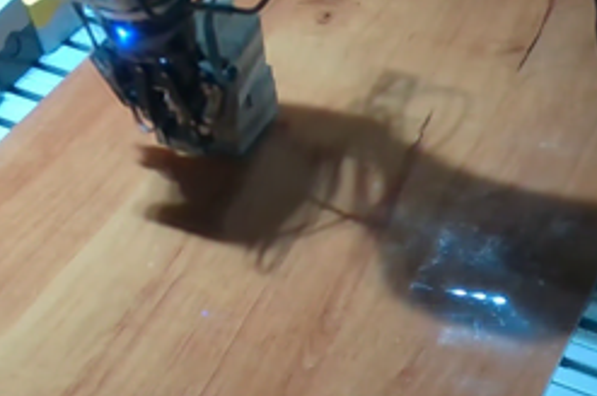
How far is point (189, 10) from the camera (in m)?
0.936
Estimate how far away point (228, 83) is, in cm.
97.1
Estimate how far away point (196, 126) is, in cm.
101.9
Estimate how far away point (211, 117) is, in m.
0.993
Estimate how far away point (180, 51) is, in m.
0.941
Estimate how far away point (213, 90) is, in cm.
96.3
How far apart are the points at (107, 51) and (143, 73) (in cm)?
4.9
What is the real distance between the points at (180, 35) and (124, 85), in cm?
10.9
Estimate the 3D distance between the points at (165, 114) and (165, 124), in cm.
1.0
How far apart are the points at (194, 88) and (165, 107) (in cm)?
5.4
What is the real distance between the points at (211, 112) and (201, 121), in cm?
3.0
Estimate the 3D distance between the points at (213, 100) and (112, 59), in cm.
10.8
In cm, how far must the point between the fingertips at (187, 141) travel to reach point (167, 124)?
2.4
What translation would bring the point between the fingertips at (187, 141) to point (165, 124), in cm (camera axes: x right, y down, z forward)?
-1.9, -1.5, -1.0
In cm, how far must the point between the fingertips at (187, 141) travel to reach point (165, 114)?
3.3
